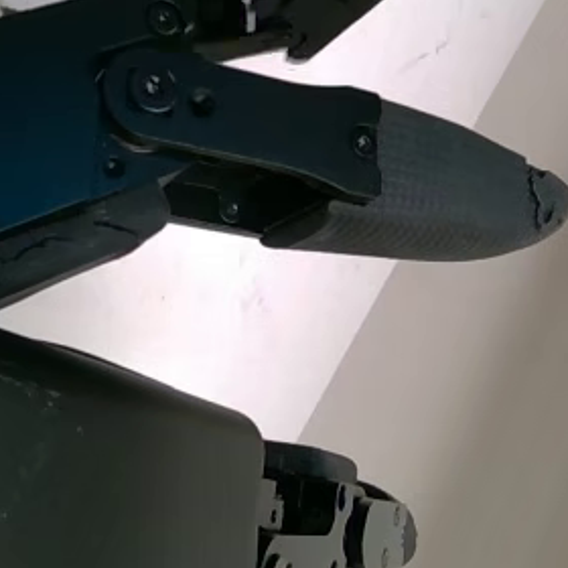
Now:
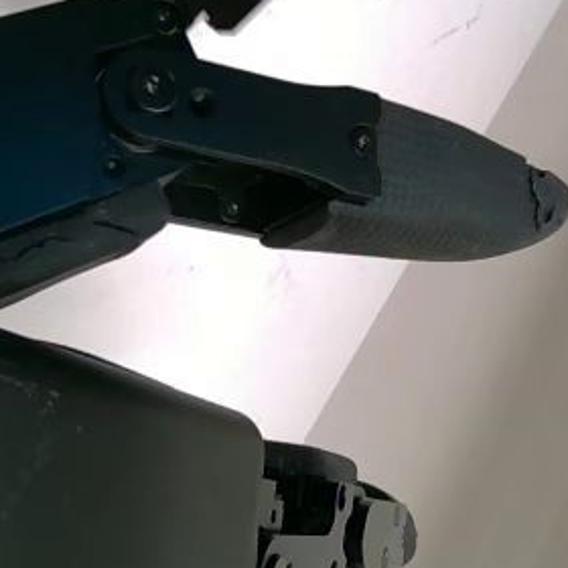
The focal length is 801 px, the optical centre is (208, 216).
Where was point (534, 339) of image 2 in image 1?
[510, 360]
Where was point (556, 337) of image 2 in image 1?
[532, 358]
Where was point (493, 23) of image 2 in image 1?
[463, 48]
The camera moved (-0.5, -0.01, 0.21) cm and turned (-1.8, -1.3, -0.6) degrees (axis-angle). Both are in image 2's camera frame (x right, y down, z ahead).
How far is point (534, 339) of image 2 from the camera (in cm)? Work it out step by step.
Match in image 1: (510, 360)
Lens distortion: small
With the camera's turn undone = (510, 360) rotated by (1.8, 1.3, 0.6) degrees = (528, 339)
Parallax in x = 528 − 534 = -6 px, too small to triangulate
Estimated depth ≈ 70.6 cm
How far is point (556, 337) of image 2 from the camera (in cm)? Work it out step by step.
Match in image 1: (532, 358)
Lens distortion: small
With the camera's turn undone = (532, 358) rotated by (1.8, 1.3, 0.6) degrees = (550, 337)
Parallax in x = 550 − 556 = -6 px, too small to triangulate
Estimated depth ≈ 70.3 cm
